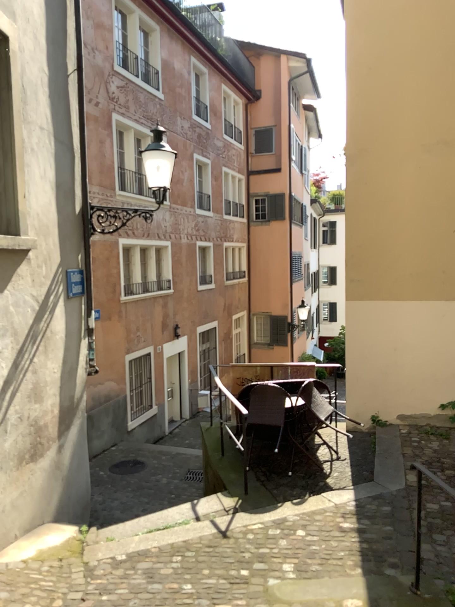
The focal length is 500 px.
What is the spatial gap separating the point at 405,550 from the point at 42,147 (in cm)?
467

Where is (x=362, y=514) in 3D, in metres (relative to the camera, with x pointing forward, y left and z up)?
(4.45, -1.20, -1.90)

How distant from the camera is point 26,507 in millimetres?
4469

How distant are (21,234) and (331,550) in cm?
360

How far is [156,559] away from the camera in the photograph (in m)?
3.74

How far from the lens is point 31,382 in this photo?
179 inches

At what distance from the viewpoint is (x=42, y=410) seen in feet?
16.2

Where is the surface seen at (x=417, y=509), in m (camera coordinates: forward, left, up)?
(3.17, -1.20, -1.32)

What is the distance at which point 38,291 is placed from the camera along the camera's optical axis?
468 centimetres

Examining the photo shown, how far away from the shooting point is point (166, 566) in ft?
11.7

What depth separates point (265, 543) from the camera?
13.3ft

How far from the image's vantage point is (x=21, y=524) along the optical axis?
4.36 meters

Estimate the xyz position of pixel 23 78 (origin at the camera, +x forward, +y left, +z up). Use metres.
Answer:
(4.28, 1.76, 1.92)

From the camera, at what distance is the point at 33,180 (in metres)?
4.51
